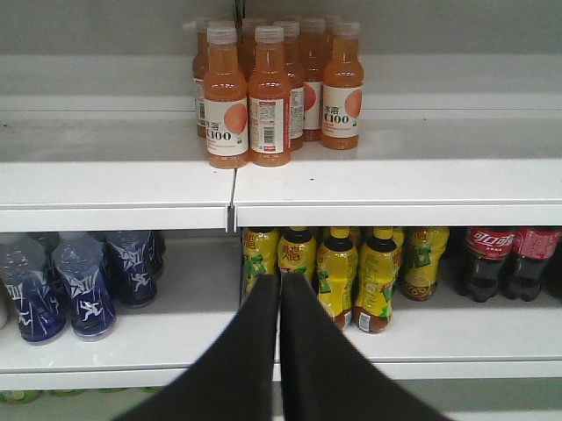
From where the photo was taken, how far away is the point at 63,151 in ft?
2.31

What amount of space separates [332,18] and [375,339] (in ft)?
1.77

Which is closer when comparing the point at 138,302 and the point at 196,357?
the point at 196,357

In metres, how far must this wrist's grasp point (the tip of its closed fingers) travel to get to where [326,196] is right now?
0.47

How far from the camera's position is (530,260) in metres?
0.78

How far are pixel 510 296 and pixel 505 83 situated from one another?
1.336ft

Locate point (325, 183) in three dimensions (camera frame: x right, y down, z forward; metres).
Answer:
(0.064, -0.020, 0.617)

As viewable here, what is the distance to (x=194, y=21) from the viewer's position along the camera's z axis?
78.1cm

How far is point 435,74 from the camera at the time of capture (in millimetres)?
834

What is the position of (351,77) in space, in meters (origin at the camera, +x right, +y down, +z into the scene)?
(0.110, -0.186, 0.674)

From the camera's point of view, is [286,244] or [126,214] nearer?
[126,214]

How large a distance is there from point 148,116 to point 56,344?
435 mm

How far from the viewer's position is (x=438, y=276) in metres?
0.89

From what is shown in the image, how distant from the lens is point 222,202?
0.57 meters

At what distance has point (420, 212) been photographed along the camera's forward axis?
56.9cm

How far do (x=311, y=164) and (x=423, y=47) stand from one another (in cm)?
34.2

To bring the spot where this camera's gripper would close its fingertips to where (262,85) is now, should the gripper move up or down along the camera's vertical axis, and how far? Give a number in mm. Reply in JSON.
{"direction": "up", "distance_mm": 187}

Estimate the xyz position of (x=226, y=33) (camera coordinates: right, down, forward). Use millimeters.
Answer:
(-70, -217, 575)

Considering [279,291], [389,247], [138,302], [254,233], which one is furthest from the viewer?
[138,302]

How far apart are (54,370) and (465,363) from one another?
25.74 inches

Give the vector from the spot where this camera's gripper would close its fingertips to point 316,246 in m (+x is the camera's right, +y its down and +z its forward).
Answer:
(0.060, 0.052, 0.605)

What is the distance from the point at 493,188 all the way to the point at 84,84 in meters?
0.72

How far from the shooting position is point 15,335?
744 mm

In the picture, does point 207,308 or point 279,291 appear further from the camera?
point 207,308

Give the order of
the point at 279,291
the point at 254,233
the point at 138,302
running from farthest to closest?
1. the point at 138,302
2. the point at 254,233
3. the point at 279,291

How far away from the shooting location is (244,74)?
627 mm

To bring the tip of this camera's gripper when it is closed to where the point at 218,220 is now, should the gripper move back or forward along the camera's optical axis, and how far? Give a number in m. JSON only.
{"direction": "forward", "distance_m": 0.445}
